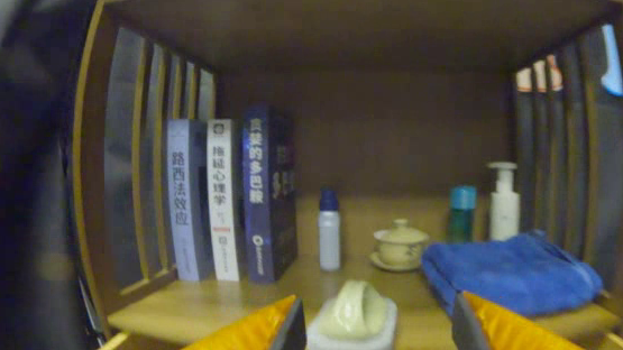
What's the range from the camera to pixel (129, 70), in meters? 0.704 m.
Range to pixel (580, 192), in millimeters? 377 mm.
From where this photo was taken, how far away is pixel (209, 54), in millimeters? 523 mm.
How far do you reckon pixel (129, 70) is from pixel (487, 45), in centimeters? 70.0 cm.
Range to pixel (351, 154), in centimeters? 62.3 cm.
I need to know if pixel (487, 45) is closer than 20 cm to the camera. No.
